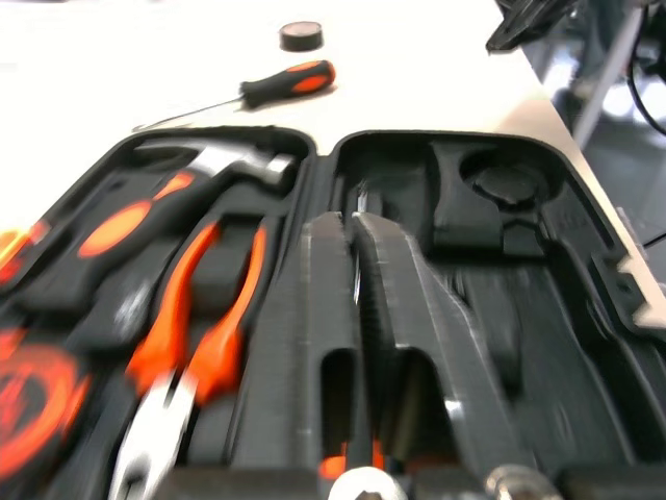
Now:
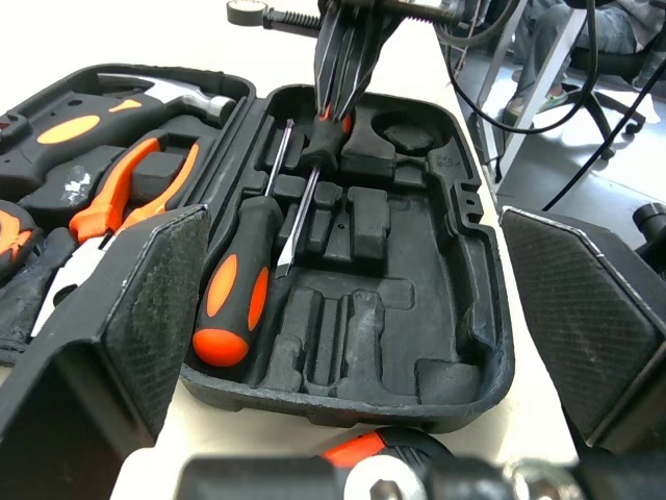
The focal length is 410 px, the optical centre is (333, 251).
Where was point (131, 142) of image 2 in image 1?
[185, 231]
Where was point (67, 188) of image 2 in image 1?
[118, 314]
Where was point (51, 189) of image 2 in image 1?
[101, 317]
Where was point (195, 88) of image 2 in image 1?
[246, 149]
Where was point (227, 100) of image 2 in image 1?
[286, 163]
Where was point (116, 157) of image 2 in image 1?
[169, 260]
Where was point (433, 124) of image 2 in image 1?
[532, 162]
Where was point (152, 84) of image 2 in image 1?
[198, 151]
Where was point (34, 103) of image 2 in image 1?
[79, 197]
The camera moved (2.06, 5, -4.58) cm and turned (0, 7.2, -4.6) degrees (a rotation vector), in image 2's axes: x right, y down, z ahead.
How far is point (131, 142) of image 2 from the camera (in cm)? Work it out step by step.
In image 1: (185, 231)
Lens distortion: small
Without the rotation = (185, 231) rotated by (0, -7.2, 4.6) degrees = (126, 215)
Parallax in y = 215 - 142 = 73 px
Pixels from centre = 215 - 251 = -36 px
Depth = (focal length * move down - pixels from centre * move ahead) / parallax = (410 * 5 - (-36) * (-4.58)) / 73 = (2050 - 164.88) / 73 = 1885.12 / 73 = 25.8 cm
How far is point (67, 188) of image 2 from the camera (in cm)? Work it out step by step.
In image 1: (118, 314)
Lens distortion: small
Without the rotation = (118, 314) rotated by (0, -7.2, 4.6) degrees = (42, 298)
Parallax in y = 298 - 188 = 110 px
Pixels from centre = 298 - 251 = 47 px
Depth = (focal length * move down - pixels from centre * move ahead) / parallax = (410 * 5 - 47 * (-4.58)) / 110 = (2050 - (-215.26)) / 110 = 2265.26 / 110 = 20.6 cm
